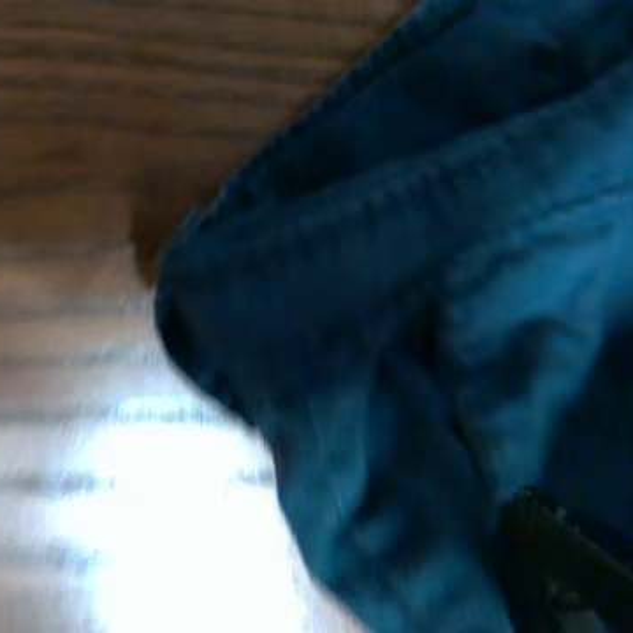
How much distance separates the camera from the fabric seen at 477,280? 105mm
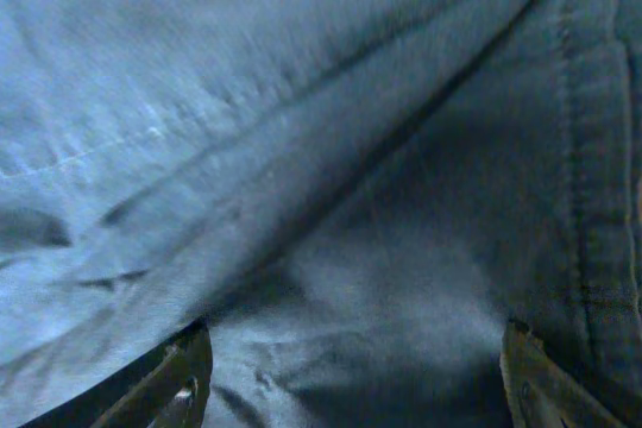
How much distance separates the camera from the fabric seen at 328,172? 120mm
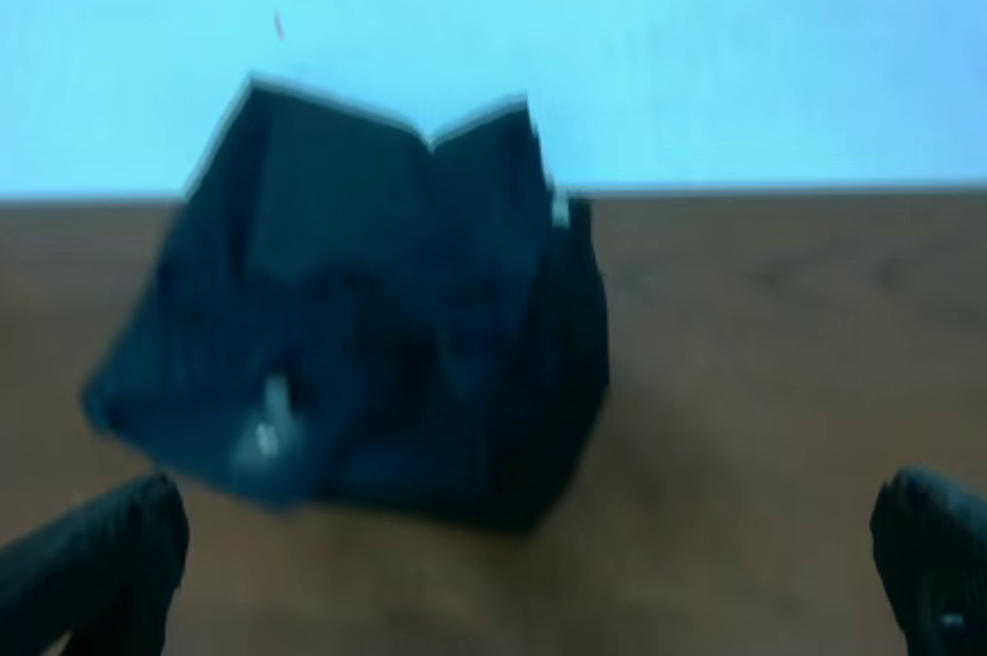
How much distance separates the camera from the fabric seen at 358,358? 423mm
